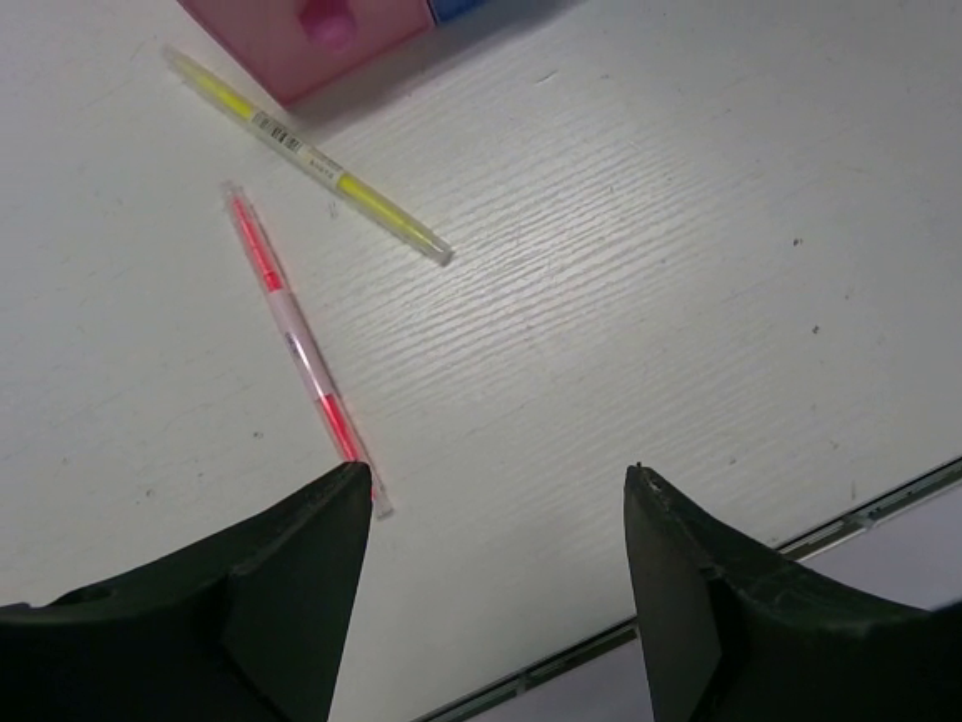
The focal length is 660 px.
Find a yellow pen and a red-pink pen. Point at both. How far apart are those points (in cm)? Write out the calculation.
Yellow pen: pixel (209, 87), depth ≈ 27.8 cm
Red-pink pen: pixel (314, 371), depth ≈ 26.8 cm
Gap across the image ≈ 13.2 cm
Depth gap = 27.8 − 26.8 = 1.0 cm
Straight-line distance = √(gap across the image² + depth gap²) = √(13.2² + 1.0²) = 13.2 cm
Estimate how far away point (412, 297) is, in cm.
26.9
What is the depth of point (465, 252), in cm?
26.7
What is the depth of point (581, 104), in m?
0.265
